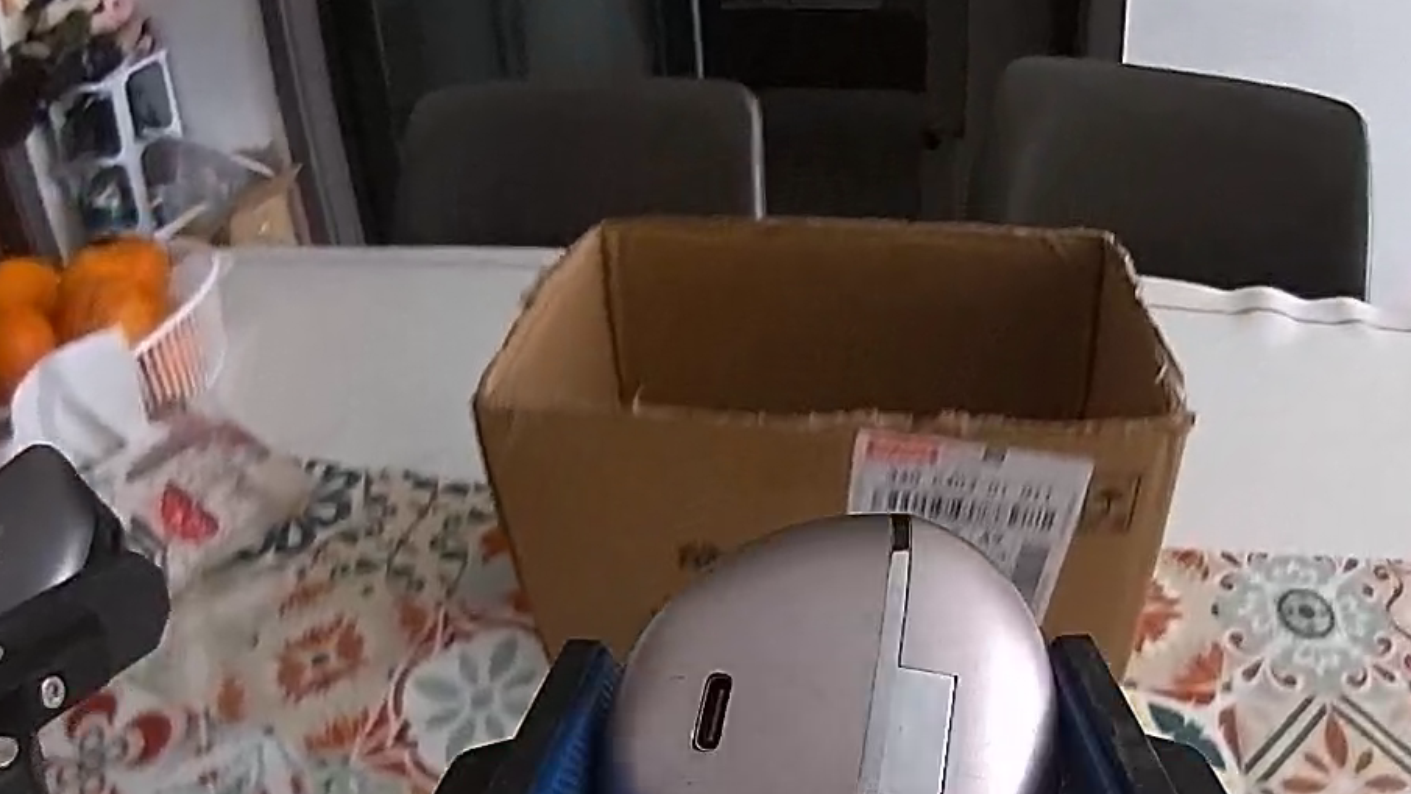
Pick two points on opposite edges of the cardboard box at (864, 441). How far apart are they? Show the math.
Real span ≈ 22.6 cm
Endpoints: (478, 426), (1181, 454)
Apparent span = √((1181 - 478)² + (454 - 426)²) = 704 px
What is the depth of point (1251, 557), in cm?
44.8
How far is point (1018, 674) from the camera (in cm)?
9.8
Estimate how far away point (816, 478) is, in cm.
30.0
